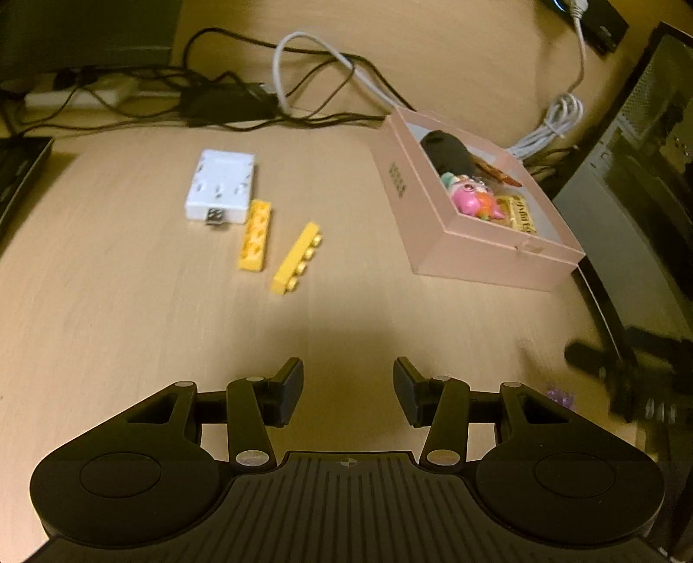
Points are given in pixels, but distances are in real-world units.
The distance from the point at (536, 177) to the point at (85, 248) is 0.603 m.
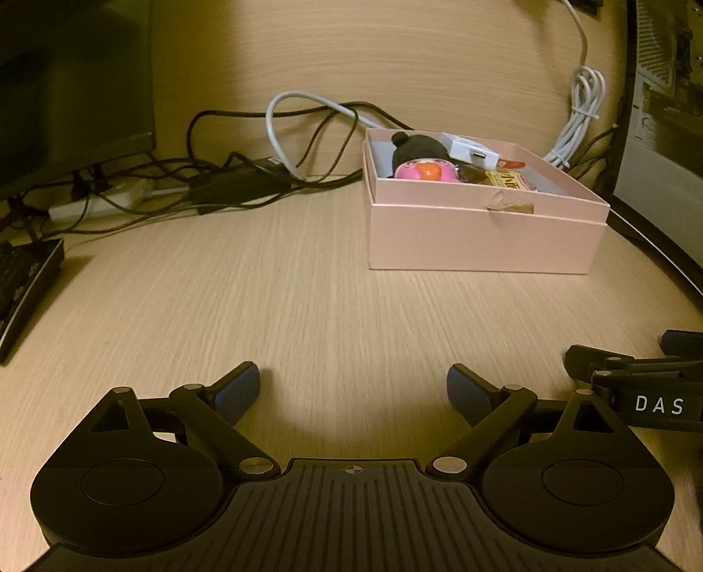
The distance from the point at (467, 458) to the point at (510, 176) is 0.259 m.
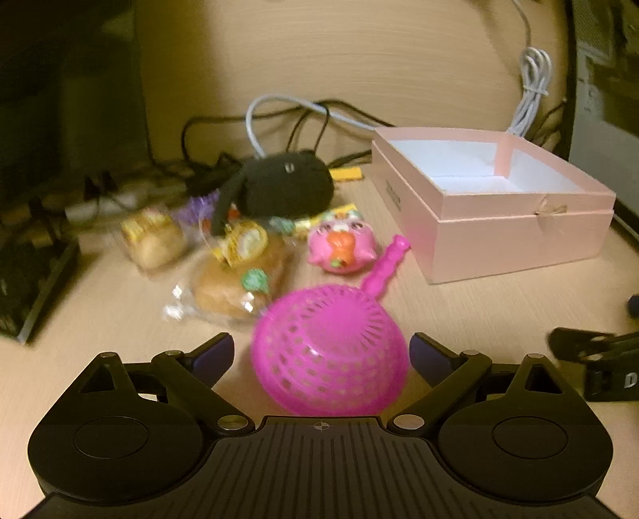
The distance from the point at (126, 203) to the point at (275, 363) is 0.388 m.
